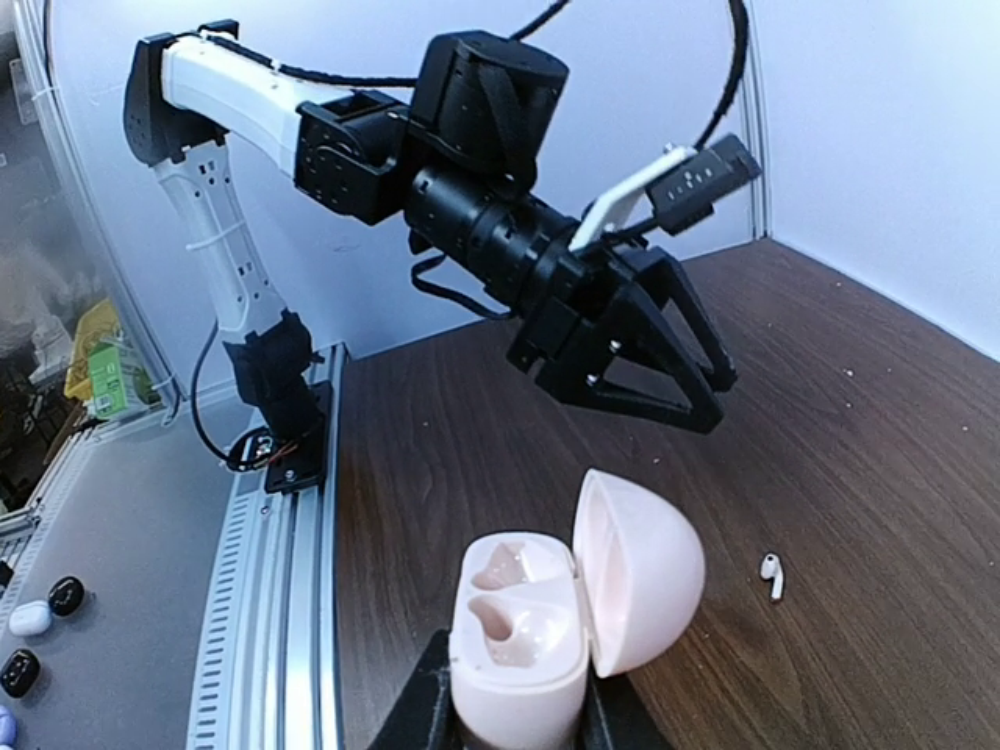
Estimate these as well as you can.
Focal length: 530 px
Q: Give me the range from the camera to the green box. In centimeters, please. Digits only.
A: 69.3
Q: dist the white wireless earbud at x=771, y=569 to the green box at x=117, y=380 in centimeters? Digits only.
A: 89.7
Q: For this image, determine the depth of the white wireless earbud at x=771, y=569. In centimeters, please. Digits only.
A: 31.1
